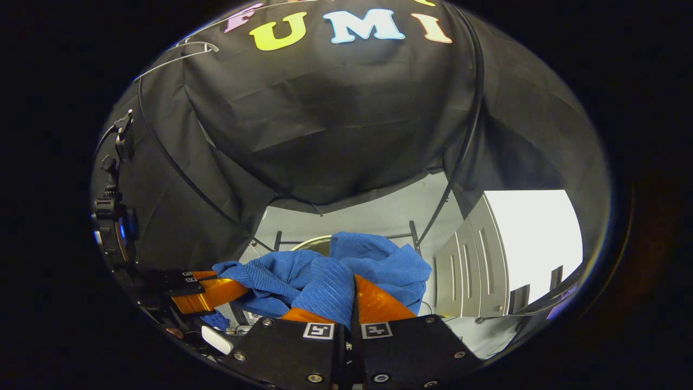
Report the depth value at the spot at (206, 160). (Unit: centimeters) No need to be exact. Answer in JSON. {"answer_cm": 77}
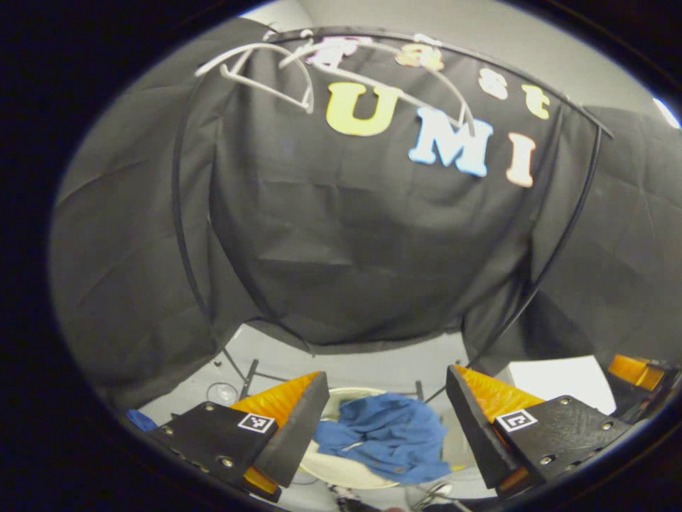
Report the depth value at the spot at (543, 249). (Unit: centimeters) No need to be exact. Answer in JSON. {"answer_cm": 79}
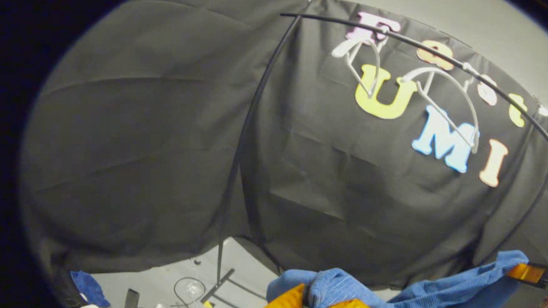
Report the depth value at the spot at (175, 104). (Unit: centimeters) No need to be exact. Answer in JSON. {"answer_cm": 75}
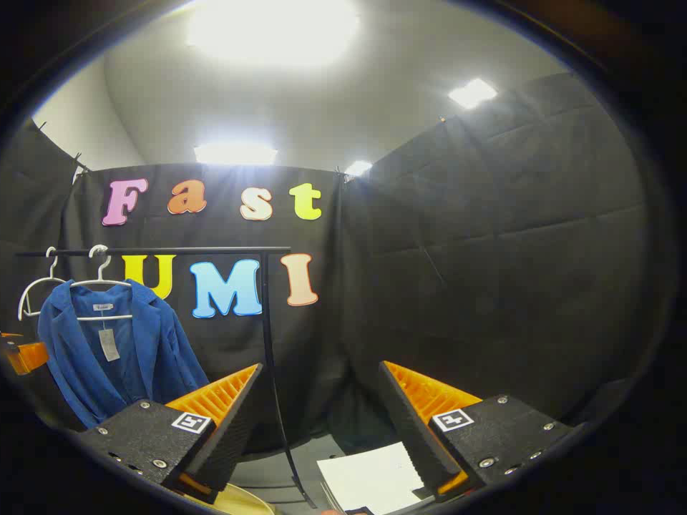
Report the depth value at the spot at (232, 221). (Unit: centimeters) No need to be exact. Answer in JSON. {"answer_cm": 114}
